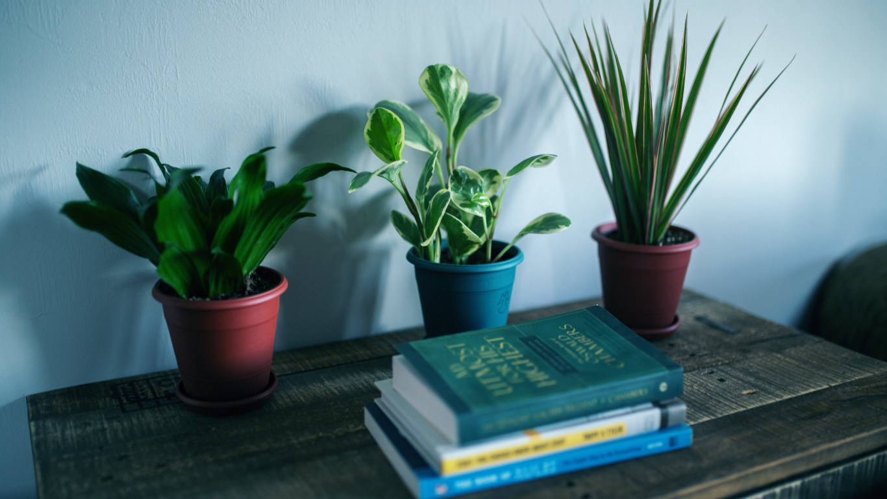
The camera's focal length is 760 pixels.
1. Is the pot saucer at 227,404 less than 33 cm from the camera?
No
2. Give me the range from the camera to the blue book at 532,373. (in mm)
582 mm
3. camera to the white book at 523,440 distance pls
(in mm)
548 mm
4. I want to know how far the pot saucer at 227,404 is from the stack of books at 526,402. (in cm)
25.9 cm
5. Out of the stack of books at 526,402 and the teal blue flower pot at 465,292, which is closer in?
The stack of books
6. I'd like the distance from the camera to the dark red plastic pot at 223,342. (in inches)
24.3 in
